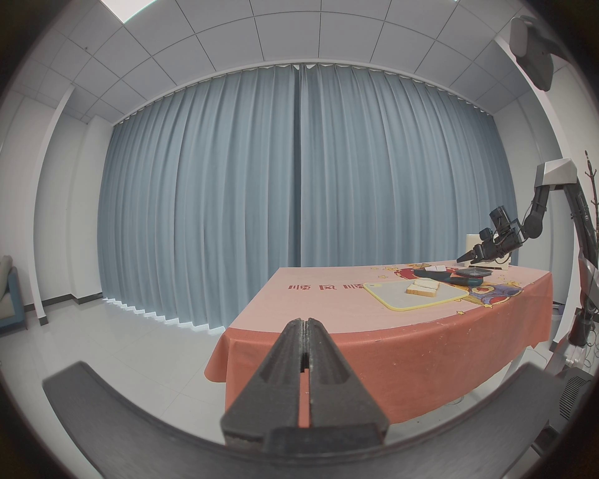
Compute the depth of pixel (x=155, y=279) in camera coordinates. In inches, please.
approx. 46.8 in
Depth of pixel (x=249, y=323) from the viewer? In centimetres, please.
approx. 26.0 cm
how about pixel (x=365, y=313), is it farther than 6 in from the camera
yes
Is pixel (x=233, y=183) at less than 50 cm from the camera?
no
